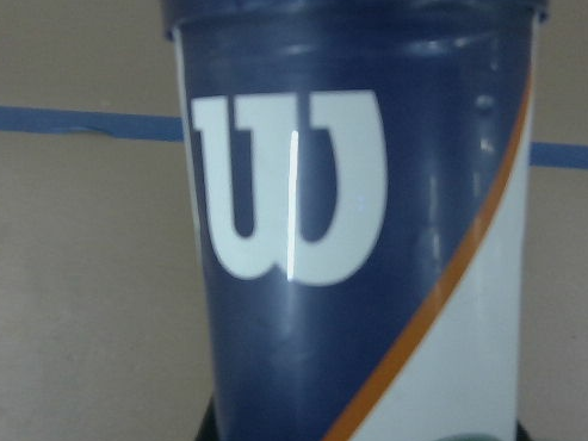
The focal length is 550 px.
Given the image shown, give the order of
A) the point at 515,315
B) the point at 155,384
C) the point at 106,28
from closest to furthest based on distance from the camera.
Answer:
the point at 515,315, the point at 106,28, the point at 155,384

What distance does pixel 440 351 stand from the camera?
0.096 metres

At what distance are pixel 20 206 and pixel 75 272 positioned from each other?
0.034 m

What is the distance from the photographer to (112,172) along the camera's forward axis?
0.223 m

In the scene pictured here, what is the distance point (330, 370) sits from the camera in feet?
0.314

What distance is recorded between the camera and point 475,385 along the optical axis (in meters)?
0.101

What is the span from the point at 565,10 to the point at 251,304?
0.189 meters

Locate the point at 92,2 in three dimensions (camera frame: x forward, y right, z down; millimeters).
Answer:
(213, -77, -84)

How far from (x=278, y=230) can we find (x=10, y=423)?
0.676 ft

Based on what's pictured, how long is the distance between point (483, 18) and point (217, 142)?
1.87 inches

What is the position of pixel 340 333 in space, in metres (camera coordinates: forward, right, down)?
(0.094, 0.008, 0.019)

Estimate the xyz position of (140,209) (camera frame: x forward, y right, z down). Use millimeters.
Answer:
(225, -62, -5)

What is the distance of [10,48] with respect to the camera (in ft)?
0.708

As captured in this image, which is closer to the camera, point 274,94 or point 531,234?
point 274,94

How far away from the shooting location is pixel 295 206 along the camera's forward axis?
90 millimetres

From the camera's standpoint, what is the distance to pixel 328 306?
0.093 metres

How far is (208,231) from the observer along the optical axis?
0.338 feet

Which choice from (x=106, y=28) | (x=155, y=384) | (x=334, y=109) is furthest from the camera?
(x=155, y=384)

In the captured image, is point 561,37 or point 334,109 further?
point 561,37

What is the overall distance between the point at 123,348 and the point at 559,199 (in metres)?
0.191

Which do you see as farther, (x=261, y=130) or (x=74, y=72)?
(x=74, y=72)

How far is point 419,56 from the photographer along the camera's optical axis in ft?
0.275

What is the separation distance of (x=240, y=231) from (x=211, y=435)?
2.19 inches
